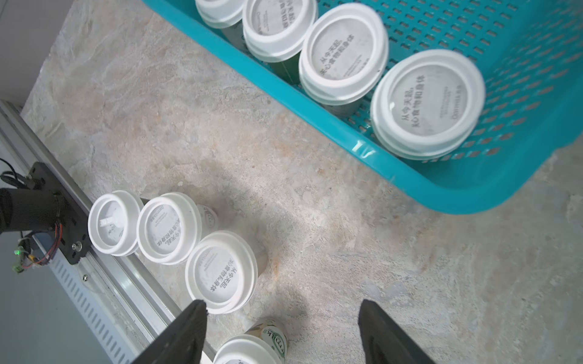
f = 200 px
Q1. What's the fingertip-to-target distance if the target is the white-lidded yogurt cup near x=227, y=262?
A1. 0.112 meters away.

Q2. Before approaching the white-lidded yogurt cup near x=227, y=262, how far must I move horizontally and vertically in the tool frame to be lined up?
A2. It's 0.053 meters left and 0.054 meters down.

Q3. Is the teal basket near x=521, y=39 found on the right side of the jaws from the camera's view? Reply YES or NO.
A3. YES.

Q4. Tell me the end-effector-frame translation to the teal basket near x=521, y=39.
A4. Shift 0.213 meters right, 0.120 meters up and 0.162 meters forward.

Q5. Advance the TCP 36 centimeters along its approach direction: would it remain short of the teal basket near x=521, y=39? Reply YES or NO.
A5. NO.

